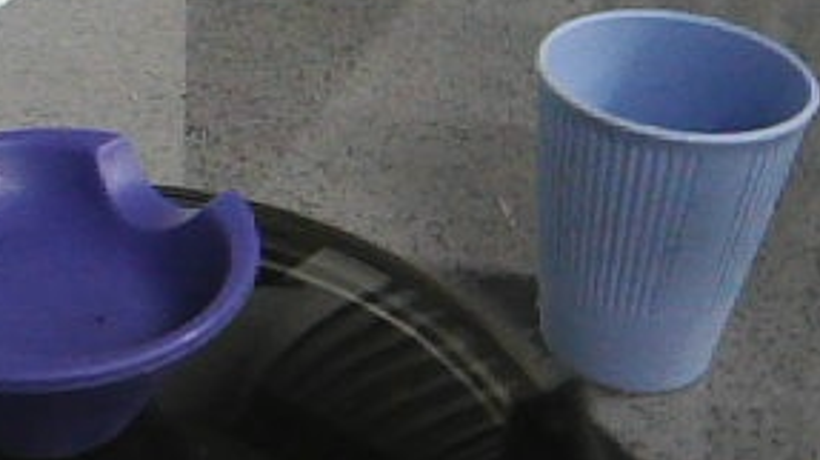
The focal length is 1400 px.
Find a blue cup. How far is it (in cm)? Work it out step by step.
Pixel: (681, 215)
Edge pixels: (678, 12), (678, 387)
Size in pixels = 387 − 12 = 375 px
Real size ≈ 12.0 cm
Distance from the camera = focal length × real size / size in pixels = 1400 × 12.0 / 375 = 44.8 cm
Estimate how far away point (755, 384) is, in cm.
46.4
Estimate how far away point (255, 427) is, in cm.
22.9
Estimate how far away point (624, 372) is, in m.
0.45
